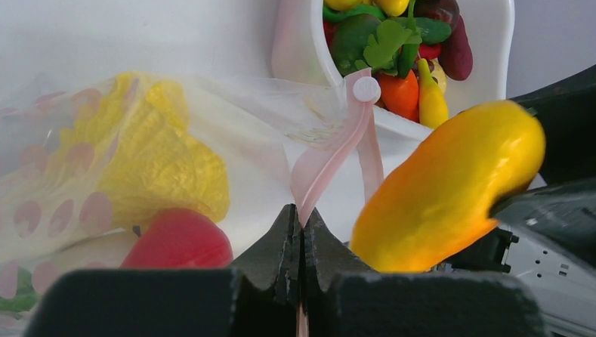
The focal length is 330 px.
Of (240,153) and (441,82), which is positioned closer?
(240,153)

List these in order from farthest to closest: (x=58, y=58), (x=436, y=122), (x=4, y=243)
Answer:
(x=436, y=122) > (x=58, y=58) > (x=4, y=243)

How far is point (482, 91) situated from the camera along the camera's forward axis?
46.1 centimetres

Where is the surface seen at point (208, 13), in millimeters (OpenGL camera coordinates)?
(-108, 186, -390)

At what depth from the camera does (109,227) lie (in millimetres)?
307

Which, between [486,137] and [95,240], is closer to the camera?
[486,137]

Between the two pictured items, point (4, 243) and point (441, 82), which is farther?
point (441, 82)

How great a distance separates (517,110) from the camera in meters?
0.142

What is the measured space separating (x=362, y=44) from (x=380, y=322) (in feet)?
1.080

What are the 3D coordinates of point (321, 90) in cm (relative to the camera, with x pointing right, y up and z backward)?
(2.3, 8.0, -33.1)

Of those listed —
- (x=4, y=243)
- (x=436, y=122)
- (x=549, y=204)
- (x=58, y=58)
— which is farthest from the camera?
(x=436, y=122)

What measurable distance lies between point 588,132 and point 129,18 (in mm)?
410

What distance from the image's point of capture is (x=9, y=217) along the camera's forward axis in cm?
28.9

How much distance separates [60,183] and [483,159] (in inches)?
13.60

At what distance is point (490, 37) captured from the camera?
0.464 m

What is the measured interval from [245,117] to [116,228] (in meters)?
0.182

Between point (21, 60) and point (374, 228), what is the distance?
352 millimetres

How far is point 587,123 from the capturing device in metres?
0.174

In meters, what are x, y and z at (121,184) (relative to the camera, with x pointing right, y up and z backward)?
(-0.168, -0.015, -0.307)

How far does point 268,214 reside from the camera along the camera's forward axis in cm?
41.9

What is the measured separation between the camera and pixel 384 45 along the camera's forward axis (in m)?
0.301

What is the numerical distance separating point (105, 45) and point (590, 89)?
401 millimetres

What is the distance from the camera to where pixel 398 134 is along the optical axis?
0.342 meters
